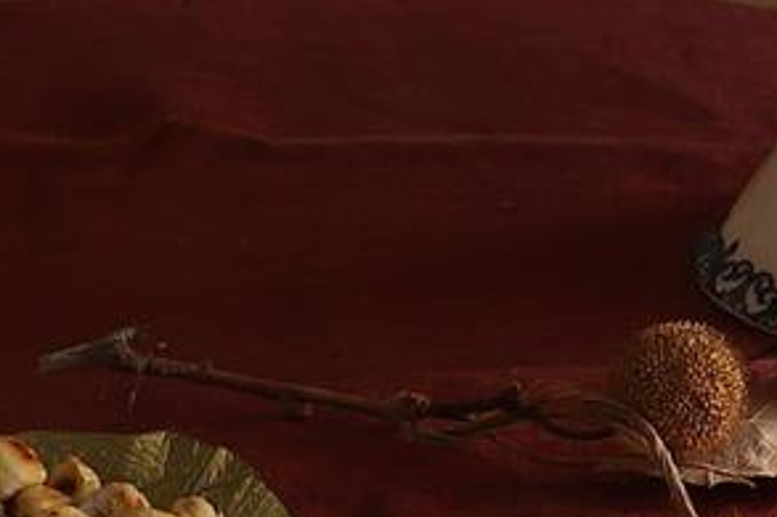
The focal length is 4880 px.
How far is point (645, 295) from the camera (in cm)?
108.8
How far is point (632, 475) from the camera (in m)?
0.99
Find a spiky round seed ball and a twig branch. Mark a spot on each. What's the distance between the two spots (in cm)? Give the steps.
Spiky round seed ball: pixel (685, 385), depth ≈ 96.6 cm
Twig branch: pixel (308, 401), depth ≈ 98.5 cm
Difference in the image plane ≈ 7.7 cm
Depth difference = 98.5 − 96.6 = 1.9 cm
Straight-line distance = √(difference in the image plane² + depth difference²) = √(7.7² + 1.9²) = 7.9 cm
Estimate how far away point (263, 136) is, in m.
1.16
